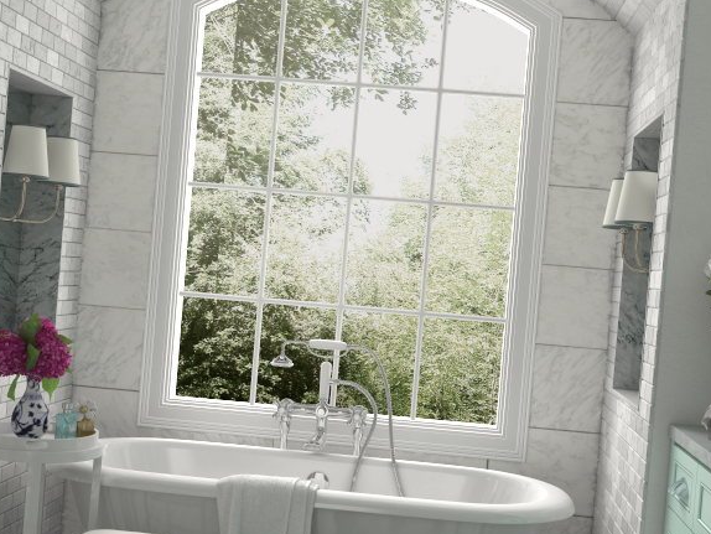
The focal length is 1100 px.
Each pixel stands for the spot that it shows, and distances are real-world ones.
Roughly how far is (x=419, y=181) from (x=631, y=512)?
643cm

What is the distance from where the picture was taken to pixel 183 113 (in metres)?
5.19

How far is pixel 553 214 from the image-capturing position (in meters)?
5.02

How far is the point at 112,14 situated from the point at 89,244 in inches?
43.0

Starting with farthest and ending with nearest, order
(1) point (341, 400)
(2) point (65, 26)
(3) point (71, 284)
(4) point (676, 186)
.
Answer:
1. (1) point (341, 400)
2. (3) point (71, 284)
3. (2) point (65, 26)
4. (4) point (676, 186)

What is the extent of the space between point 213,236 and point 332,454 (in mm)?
5744

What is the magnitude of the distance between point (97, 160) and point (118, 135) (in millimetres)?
155

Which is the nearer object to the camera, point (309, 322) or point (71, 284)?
point (71, 284)

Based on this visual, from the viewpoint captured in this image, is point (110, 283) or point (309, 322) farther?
point (309, 322)

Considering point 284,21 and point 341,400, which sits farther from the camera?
point 341,400

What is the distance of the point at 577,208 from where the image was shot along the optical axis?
5.01m

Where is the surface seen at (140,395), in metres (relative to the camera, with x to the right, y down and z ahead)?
(-1.01, 0.61, 5.20)

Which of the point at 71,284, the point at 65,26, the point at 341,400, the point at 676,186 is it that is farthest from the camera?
the point at 341,400

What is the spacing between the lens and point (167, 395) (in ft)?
17.1

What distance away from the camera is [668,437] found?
3.78m

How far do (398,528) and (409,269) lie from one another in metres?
6.23

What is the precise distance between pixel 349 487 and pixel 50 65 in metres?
2.22

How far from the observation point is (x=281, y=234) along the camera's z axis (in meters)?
10.3

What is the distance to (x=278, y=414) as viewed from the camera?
486cm

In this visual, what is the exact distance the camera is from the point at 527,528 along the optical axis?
4134 millimetres

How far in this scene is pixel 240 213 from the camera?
10346mm

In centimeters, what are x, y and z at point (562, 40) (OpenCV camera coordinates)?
(95, -104, 503)

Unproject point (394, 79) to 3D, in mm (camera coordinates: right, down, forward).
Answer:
(363, -1735, 10214)
